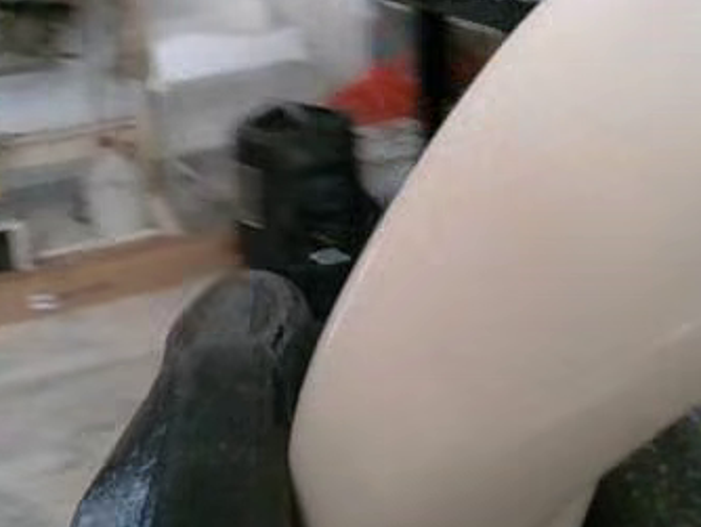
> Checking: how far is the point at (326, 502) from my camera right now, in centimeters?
6.2
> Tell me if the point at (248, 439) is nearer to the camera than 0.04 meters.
Nope.
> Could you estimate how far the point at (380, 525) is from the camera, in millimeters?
60
